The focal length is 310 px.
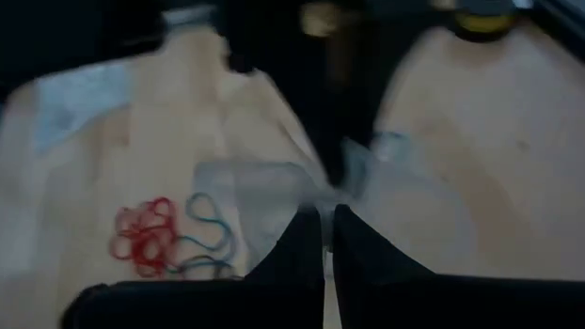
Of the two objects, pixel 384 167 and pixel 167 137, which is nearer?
pixel 384 167

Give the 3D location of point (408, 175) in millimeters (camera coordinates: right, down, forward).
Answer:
(103, 10, 271)

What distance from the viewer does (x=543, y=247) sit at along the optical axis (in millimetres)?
218

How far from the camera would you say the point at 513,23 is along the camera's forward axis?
0.312 meters

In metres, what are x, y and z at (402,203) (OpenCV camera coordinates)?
(0.093, 0.033, 0.261)

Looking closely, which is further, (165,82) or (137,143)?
(165,82)

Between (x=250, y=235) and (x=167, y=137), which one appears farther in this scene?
(x=167, y=137)

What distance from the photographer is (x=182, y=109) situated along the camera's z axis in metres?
0.393

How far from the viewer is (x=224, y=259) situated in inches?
11.01

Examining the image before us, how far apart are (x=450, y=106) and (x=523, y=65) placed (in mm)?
81

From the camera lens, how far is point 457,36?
0.329m

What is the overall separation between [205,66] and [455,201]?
1.146 ft

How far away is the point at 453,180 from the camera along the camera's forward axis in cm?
25.8

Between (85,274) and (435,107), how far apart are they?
394mm

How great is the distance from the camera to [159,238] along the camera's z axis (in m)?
0.309

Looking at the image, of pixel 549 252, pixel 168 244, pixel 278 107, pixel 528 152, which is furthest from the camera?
pixel 278 107

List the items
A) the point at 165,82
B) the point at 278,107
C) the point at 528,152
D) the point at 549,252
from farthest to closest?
the point at 165,82, the point at 278,107, the point at 528,152, the point at 549,252

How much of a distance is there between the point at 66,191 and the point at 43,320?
15.0 centimetres

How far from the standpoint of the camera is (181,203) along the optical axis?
0.323m

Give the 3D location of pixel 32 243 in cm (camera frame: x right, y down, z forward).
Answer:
(-30.6, 9.3, 35.4)

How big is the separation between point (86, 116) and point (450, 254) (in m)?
0.489

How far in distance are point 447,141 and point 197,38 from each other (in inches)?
14.92

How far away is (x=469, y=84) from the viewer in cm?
29.8
